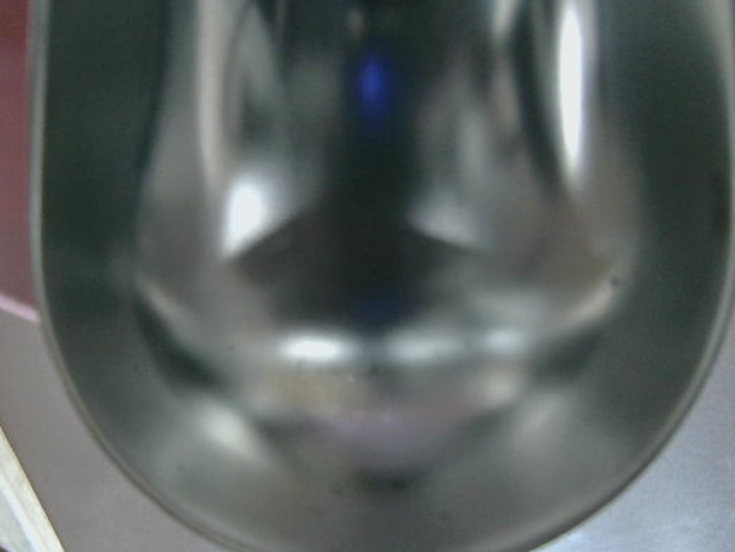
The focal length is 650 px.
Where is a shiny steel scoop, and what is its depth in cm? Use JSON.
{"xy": [386, 240], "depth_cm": 10.1}
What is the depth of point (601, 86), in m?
0.099
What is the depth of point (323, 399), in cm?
9.5
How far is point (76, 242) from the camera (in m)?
0.091
